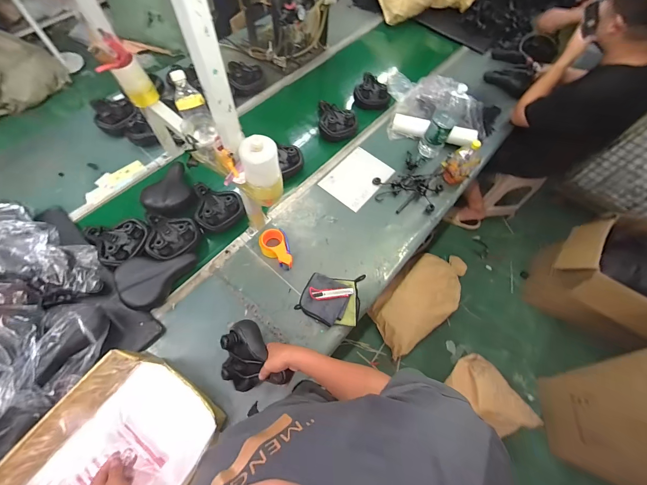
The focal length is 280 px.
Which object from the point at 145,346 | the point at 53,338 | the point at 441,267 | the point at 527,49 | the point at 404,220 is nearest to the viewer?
the point at 53,338

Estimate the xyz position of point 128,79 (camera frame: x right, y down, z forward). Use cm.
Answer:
(-59.6, -49.8, 87.1)

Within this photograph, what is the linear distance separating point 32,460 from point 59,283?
46.6 cm

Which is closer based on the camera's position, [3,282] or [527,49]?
[3,282]

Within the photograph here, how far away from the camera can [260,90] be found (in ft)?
4.752

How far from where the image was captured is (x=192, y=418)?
75.6 cm

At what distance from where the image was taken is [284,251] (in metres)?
1.015

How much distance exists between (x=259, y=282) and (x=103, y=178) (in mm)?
813

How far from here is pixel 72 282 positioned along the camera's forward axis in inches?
35.04

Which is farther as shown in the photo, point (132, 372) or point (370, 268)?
point (370, 268)

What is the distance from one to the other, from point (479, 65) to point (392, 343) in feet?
5.382

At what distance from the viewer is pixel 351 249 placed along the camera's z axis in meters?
1.111

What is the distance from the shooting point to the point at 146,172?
1.185 meters

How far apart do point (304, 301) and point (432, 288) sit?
2.907 ft

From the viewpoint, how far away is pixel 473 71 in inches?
64.66

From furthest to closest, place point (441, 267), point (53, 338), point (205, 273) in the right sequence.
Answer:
point (441, 267), point (205, 273), point (53, 338)

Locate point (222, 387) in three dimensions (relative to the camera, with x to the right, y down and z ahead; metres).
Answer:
(-0.311, 0.444, 0.869)

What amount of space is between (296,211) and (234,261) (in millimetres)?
306

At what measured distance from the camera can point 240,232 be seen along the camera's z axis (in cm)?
111.7

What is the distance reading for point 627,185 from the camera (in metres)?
1.914

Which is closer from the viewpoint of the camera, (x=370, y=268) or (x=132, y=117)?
(x=370, y=268)

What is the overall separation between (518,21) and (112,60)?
7.371 ft

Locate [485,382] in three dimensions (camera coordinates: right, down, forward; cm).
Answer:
(69.7, 60.4, 122.5)
